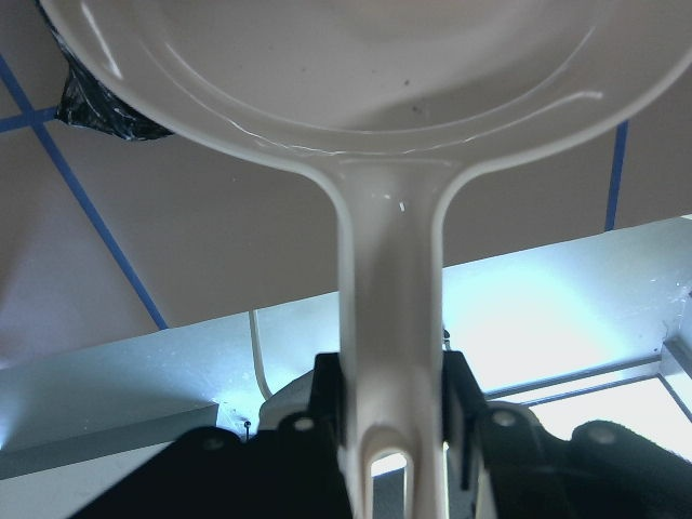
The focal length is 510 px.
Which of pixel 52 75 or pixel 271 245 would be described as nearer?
pixel 52 75

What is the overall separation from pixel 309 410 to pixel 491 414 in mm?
42

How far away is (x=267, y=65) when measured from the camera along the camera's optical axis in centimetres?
18.9

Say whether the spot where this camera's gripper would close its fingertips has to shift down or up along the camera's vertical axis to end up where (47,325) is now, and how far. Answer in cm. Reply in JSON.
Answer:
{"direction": "down", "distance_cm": 3.0}

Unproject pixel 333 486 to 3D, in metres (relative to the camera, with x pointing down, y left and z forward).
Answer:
(0.037, 0.003, 0.081)

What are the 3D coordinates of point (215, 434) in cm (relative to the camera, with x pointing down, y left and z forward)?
(3.7, 3.0, 10.8)

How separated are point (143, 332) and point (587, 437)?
501 millimetres

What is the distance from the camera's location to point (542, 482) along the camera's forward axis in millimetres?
81

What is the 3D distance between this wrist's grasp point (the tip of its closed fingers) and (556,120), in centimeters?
9.9

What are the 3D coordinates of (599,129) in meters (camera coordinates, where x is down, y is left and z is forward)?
(-0.037, -0.070, 0.144)

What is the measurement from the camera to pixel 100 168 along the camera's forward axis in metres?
0.42

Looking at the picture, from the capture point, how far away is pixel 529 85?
19.1 cm

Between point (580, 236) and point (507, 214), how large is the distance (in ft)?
0.29

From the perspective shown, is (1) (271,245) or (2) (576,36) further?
(1) (271,245)

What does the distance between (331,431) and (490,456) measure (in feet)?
0.11

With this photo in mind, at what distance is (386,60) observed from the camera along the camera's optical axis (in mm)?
191

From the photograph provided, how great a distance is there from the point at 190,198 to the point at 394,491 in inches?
13.76

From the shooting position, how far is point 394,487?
0.15 meters

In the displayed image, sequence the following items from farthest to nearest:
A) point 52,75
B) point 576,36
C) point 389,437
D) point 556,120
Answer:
point 52,75 > point 576,36 > point 556,120 > point 389,437

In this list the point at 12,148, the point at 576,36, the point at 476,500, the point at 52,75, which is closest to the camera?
the point at 476,500

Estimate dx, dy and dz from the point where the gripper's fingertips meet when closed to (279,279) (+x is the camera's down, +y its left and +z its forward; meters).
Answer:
(-0.017, 0.086, 0.344)

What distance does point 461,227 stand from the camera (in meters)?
0.49

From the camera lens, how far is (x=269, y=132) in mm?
182

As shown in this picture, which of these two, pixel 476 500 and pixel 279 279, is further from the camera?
pixel 279 279

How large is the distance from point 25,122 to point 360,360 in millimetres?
375

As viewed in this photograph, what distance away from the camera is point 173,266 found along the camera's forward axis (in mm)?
481

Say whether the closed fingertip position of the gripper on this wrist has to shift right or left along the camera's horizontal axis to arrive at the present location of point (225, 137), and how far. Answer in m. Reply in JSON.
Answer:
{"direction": "left", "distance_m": 0.050}
